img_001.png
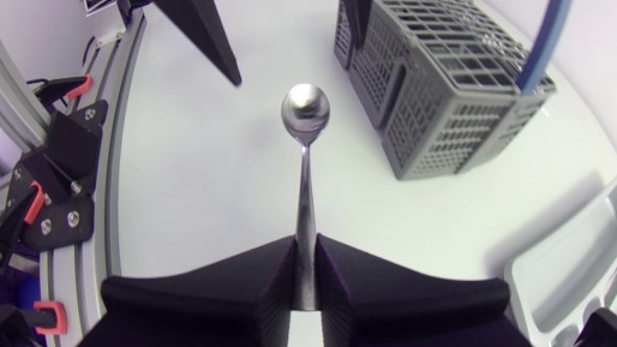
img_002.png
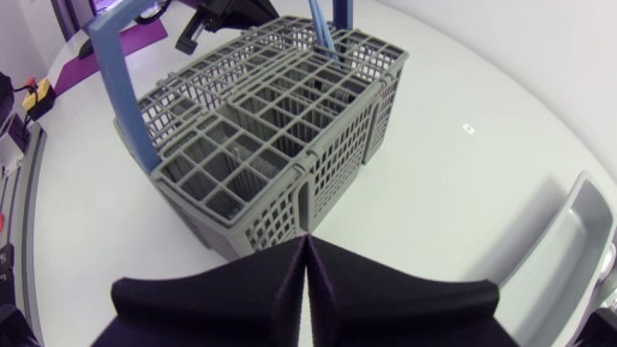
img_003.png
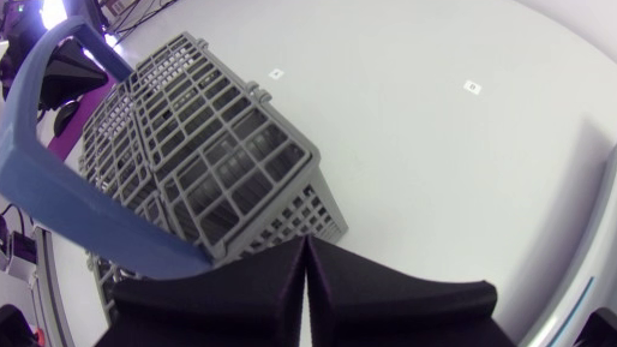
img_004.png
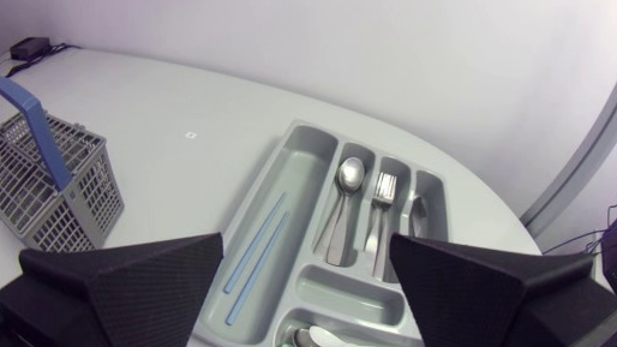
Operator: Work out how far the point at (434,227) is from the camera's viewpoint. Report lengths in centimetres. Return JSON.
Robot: {"estimate_cm": 39.2}
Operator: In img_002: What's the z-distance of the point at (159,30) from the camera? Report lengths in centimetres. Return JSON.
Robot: {"estimate_cm": 56.4}
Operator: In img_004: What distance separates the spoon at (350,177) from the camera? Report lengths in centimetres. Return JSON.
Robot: {"estimate_cm": 43.5}
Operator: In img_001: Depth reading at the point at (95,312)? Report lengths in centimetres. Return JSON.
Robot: {"estimate_cm": 13.4}
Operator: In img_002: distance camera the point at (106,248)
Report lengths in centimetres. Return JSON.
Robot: {"estimate_cm": 22.9}
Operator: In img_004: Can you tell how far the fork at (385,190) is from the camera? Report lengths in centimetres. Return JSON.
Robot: {"estimate_cm": 43.9}
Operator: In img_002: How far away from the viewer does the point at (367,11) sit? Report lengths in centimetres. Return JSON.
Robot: {"estimate_cm": 59.0}
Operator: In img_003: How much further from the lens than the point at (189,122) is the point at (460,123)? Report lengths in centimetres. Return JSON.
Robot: {"estimate_cm": 8.2}
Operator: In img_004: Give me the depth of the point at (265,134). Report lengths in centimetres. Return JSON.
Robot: {"estimate_cm": 50.2}
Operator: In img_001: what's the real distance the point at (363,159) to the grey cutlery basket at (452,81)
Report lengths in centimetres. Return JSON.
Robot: {"estimate_cm": 12.7}
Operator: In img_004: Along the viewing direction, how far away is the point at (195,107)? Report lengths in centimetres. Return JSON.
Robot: {"estimate_cm": 51.7}
